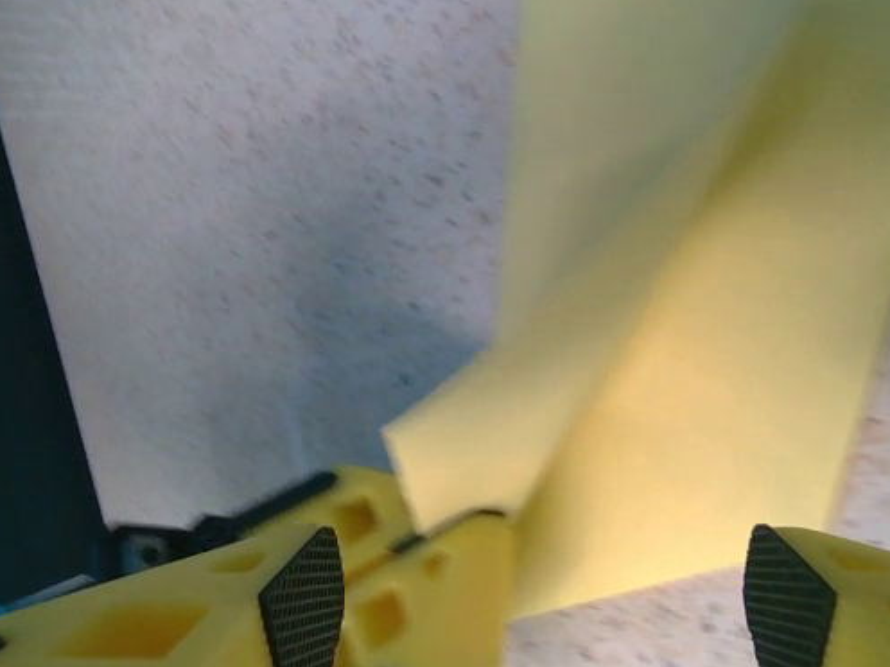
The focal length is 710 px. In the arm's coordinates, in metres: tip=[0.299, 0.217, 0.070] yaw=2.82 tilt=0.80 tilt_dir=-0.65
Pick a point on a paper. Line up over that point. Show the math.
Paper: at (713, 427)
Where the gripper would land: (768, 425)
Offset right in the picture ≈ -0.012 m
Offset up in the picture ≈ -0.004 m
Picture right, in the arm's axes = (cos(yaw), sin(yaw)) = (cos(2.82), sin(2.82)) = (-0.949, 0.316)
Picture up, in the arm's axes = (-sin(yaw), cos(yaw)) = (-0.316, -0.949)
Move = offset right · picture right + offset up · picture up = -0.012 · (-0.949, 0.316) + (-0.004) · (-0.316, -0.949) = (0.013, 0.000) m
Target = tip + move = (0.299, 0.217) + (0.013, 0.000) = (0.312, 0.217) m
Distance to move = √(0.013² + 0.000²) = 0.013 m
Already lined up (within 0.02 m)? 0.013 < 0.02, so yes
